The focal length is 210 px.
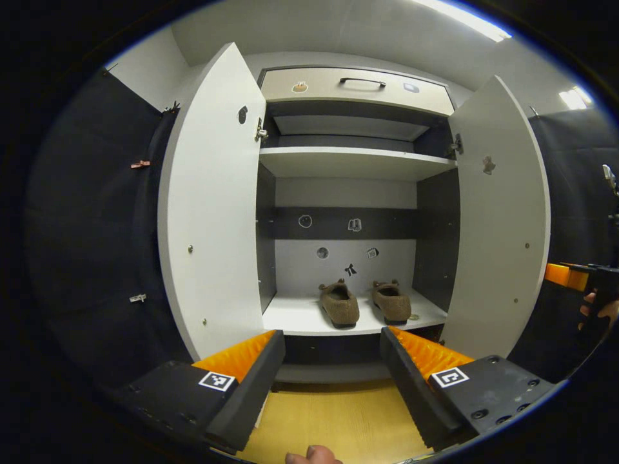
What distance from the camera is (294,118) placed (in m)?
0.515

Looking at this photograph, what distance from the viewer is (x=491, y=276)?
260 mm

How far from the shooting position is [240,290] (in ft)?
1.059

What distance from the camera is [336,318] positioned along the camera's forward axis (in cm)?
43.1

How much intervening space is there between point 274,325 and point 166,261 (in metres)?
0.360

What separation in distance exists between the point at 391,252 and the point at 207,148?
2.135ft

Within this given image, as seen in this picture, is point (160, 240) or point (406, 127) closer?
point (160, 240)

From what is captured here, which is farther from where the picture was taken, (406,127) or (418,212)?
(418,212)

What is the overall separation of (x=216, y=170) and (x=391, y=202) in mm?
584

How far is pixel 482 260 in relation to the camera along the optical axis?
29.4cm

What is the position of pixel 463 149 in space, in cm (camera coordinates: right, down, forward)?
(34.4, -21.8, 33.4)

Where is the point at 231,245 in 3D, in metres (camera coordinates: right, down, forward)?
(-0.120, 0.022, 0.298)

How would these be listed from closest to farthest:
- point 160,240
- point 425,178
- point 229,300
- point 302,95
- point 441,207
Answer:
1. point 160,240
2. point 229,300
3. point 302,95
4. point 441,207
5. point 425,178

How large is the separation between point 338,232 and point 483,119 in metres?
0.565

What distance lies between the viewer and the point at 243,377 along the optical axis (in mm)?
76

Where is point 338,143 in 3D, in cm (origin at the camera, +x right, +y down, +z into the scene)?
(9.6, -35.1, 65.2)

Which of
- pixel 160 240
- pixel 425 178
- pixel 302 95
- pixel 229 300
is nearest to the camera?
pixel 160 240

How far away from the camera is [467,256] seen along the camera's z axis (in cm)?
34.5

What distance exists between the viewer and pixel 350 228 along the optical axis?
0.671 m

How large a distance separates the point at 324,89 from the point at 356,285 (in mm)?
685

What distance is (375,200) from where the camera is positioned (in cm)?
66.4

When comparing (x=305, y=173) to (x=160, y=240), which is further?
(x=305, y=173)

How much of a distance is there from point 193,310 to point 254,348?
116 millimetres
